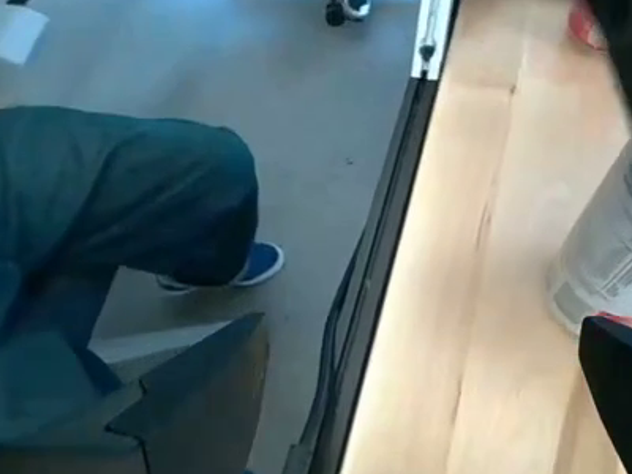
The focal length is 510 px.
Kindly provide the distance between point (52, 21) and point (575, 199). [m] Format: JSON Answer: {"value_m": 1.896}
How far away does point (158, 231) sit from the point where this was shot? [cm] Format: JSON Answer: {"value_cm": 65.7}
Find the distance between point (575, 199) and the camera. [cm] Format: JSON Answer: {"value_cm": 29.6}
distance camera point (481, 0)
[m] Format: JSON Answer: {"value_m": 0.382}
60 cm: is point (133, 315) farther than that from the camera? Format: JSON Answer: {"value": true}
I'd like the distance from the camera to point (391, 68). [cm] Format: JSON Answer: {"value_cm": 143.5}
